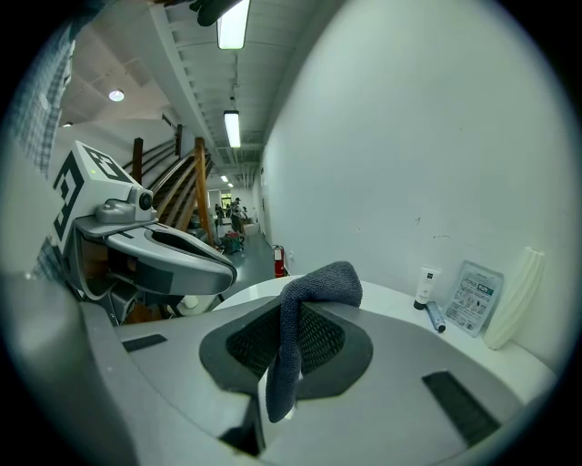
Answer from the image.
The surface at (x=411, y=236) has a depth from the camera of 13 in.
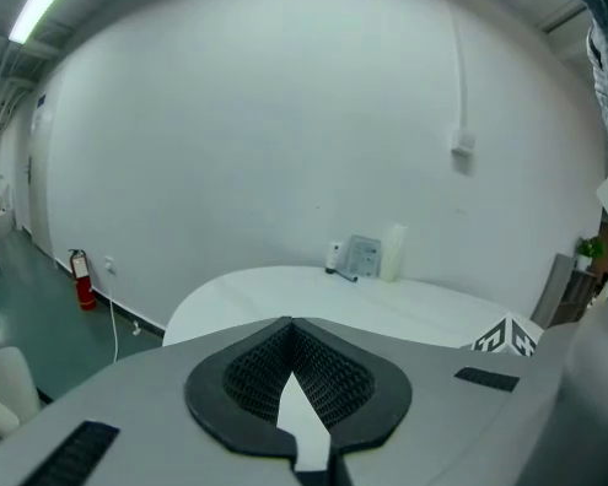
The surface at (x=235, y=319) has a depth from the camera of 14 in.
